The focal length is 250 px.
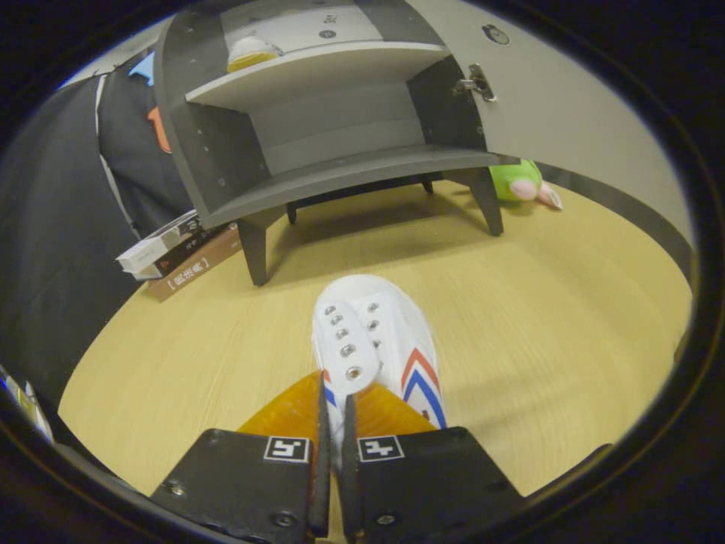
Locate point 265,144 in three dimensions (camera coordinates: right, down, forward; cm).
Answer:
(-18.1, -29.3, 40.2)

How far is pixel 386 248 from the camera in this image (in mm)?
321

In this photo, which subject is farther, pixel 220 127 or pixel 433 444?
pixel 220 127

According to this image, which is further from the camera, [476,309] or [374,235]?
[374,235]

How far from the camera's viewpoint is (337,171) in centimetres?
22.5

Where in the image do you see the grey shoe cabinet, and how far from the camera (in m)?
[324, 136], 0.408 m

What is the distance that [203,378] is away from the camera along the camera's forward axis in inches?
7.02

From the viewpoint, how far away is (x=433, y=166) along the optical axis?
0.198 m

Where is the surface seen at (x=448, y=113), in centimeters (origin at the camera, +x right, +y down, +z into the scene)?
(14.1, -27.5, 28.4)

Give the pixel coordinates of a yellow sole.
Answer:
(247, 60)

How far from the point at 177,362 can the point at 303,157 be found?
0.449 meters

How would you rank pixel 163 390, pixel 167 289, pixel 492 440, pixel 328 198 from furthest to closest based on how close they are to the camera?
pixel 328 198, pixel 167 289, pixel 163 390, pixel 492 440

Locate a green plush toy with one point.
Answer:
[524, 185]

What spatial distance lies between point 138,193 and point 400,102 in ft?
2.995

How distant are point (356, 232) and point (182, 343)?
31.3 centimetres

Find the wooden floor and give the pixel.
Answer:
[558,325]

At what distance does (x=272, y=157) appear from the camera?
420mm

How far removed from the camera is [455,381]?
5.55 inches

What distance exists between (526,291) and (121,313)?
28.40 inches

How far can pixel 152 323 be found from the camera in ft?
0.940

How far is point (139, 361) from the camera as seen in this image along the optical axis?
20.8 centimetres

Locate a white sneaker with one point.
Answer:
(373, 340)
